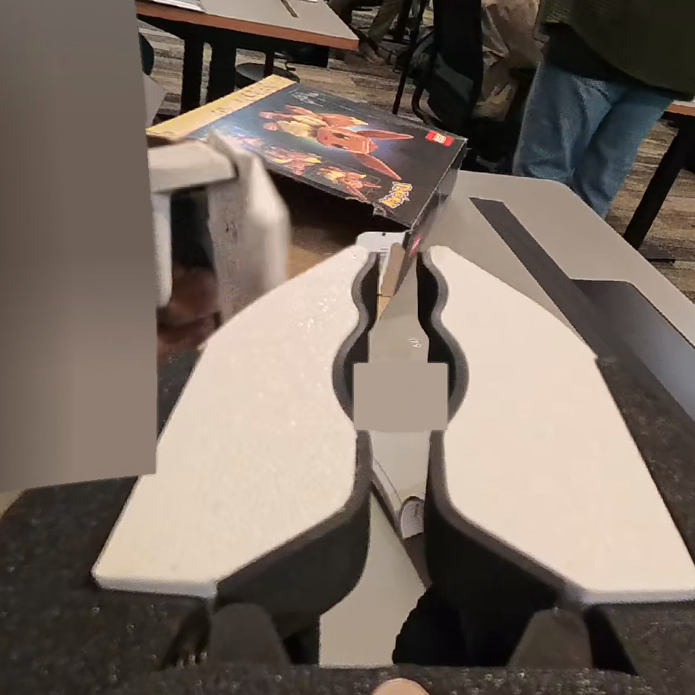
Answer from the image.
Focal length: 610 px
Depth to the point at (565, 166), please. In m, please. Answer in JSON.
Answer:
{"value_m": 1.49}
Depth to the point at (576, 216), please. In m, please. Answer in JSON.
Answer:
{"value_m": 0.80}
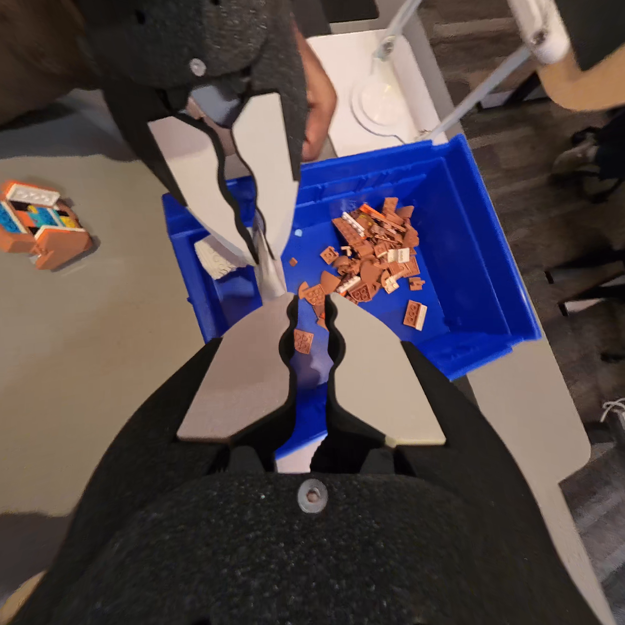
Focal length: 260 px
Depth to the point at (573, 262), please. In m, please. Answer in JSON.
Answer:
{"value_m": 1.44}
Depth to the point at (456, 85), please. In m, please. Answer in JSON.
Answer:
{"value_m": 1.44}
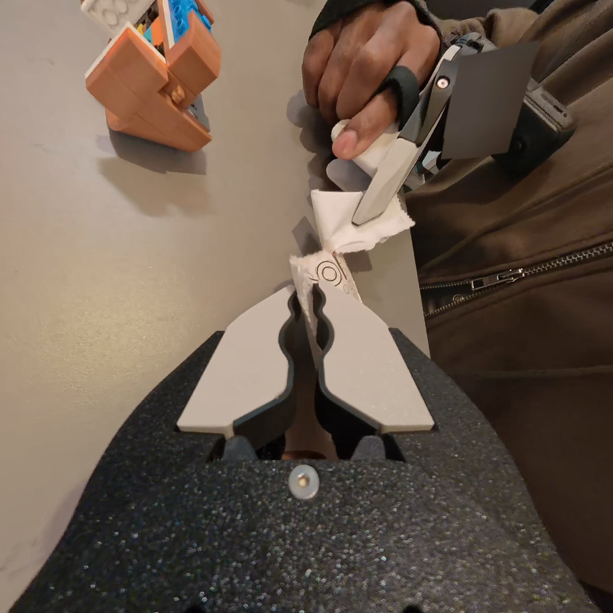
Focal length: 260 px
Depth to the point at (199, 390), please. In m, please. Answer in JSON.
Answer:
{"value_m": 0.07}
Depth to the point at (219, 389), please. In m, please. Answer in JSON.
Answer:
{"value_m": 0.07}
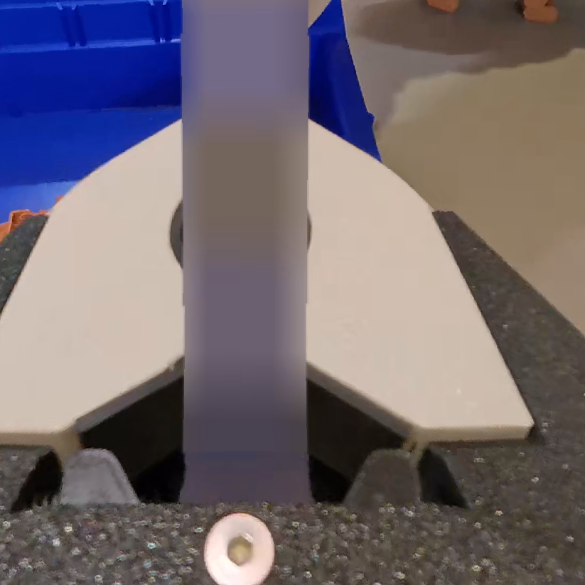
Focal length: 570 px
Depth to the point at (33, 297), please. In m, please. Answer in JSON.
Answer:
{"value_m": 0.08}
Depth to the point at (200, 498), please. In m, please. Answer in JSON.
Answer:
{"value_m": 0.07}
